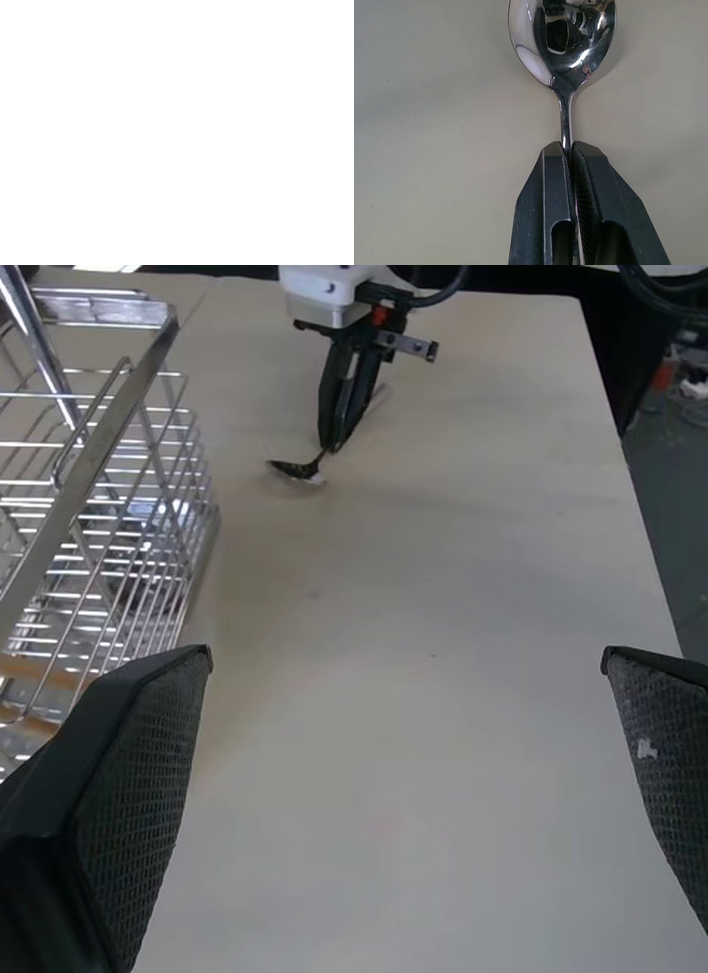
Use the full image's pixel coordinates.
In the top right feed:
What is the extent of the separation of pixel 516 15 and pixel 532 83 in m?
0.029

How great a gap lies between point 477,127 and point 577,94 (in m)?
0.046

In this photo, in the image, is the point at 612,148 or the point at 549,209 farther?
the point at 612,148

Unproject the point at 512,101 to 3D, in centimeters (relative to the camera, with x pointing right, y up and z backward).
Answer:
(-0.8, 1.4, -10.4)

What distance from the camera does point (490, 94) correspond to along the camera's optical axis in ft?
0.343

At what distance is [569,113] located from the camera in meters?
0.101

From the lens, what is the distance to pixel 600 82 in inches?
4.06

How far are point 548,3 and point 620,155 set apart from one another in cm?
7.0

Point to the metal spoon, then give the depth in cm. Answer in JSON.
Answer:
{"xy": [561, 35], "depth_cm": 9.8}

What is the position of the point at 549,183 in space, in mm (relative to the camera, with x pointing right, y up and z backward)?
(5, -15, -67)

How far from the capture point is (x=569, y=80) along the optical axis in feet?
0.324

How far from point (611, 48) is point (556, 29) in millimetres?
27

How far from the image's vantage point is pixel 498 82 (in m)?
0.105

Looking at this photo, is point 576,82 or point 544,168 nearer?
point 544,168

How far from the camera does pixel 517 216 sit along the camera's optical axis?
6.1 cm

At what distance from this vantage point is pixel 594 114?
101 millimetres

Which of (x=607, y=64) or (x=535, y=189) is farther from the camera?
(x=607, y=64)

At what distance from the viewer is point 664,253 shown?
0.177 ft
